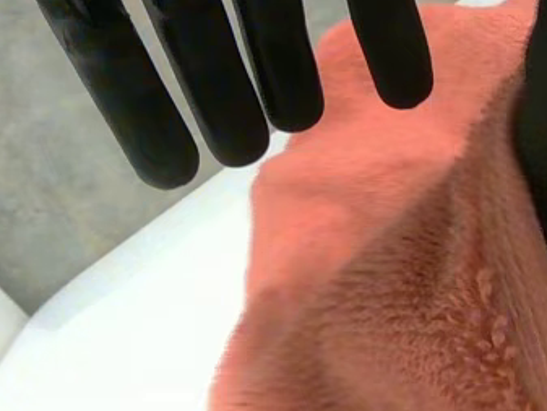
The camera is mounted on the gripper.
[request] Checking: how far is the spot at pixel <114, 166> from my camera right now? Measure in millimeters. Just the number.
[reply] 586
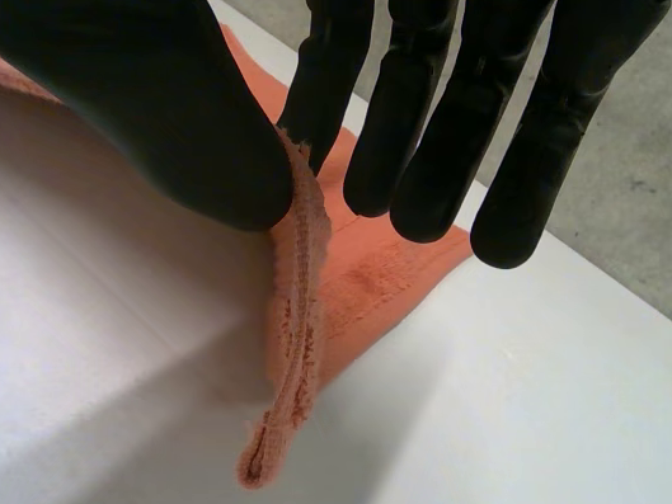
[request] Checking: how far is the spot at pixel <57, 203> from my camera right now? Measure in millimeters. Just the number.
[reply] 234
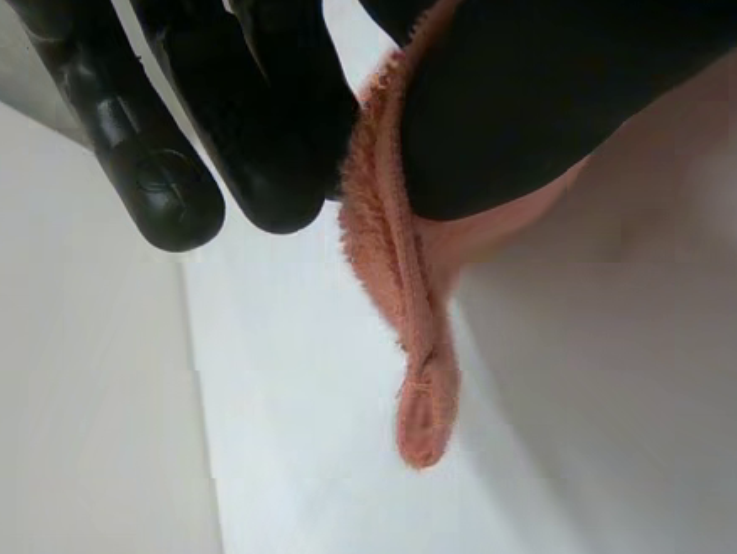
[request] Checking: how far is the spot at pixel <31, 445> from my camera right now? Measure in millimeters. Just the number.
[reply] 380
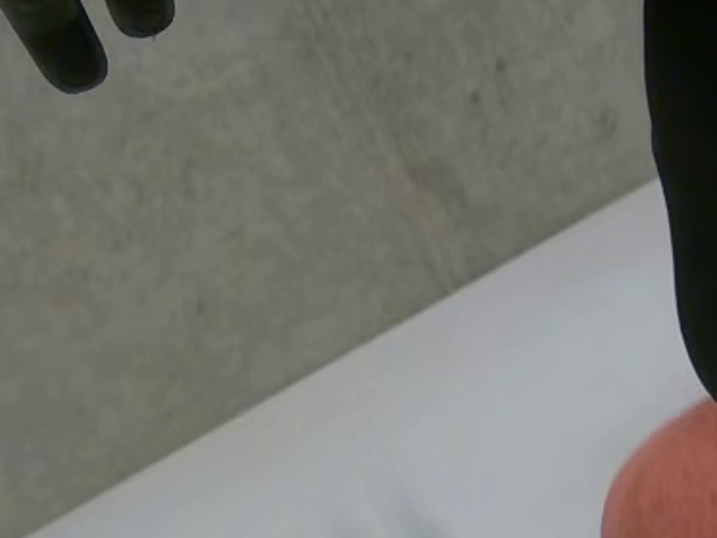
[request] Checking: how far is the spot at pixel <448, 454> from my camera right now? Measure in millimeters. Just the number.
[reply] 445
